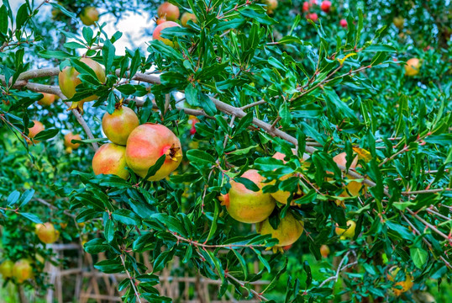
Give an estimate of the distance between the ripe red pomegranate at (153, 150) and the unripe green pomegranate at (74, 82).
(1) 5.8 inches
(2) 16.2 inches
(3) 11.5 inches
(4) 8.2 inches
4
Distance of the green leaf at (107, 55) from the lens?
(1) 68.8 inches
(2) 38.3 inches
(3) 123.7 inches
2
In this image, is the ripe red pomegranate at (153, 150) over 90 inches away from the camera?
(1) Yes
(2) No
2
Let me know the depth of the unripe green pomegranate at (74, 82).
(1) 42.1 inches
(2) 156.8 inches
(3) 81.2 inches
1
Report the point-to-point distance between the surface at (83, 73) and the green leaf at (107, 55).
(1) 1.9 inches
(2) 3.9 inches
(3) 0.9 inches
1
